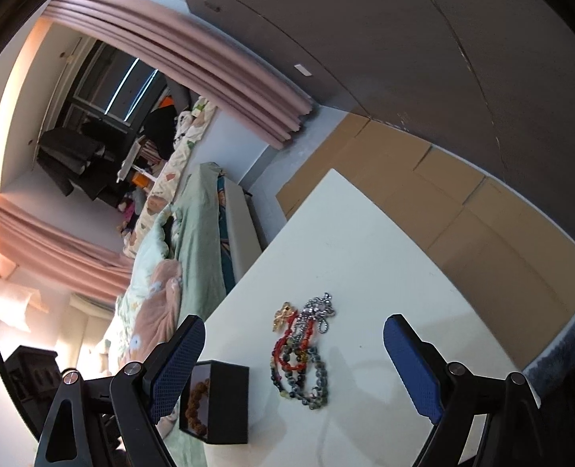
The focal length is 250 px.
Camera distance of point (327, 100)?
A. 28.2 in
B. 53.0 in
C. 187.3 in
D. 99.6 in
B.
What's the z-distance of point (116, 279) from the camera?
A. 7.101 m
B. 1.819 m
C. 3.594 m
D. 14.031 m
B.
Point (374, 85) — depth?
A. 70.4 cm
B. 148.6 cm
A.
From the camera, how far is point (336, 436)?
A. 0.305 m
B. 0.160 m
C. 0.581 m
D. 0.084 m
B.
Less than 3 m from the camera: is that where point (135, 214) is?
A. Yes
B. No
A.
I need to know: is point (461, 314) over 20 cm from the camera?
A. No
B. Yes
A.
